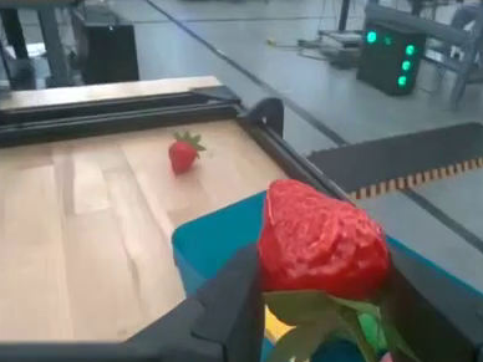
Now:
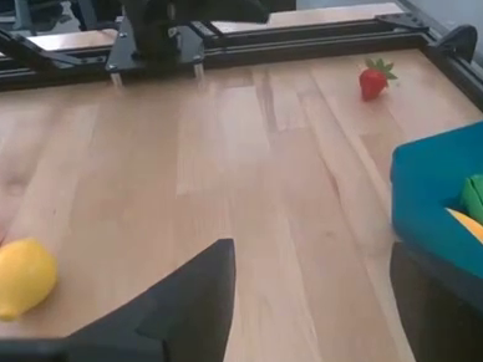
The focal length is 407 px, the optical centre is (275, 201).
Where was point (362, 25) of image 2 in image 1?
[177, 97]
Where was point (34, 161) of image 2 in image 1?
out of view
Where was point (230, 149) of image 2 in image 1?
[11, 242]
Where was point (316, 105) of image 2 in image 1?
[123, 181]
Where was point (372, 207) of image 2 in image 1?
[175, 291]
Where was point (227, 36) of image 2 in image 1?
[23, 111]
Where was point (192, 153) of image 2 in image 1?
out of view
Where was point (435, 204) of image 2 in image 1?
hidden
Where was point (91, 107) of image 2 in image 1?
out of view
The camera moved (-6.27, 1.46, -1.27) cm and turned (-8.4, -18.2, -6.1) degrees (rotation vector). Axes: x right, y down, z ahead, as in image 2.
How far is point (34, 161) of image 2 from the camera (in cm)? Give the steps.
Same point in image 1: out of view, so can't triangulate
Depth ≈ 41.6 cm
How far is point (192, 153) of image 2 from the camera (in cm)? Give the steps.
Same point in image 1: out of view, so can't triangulate
Depth ≈ 41.5 cm
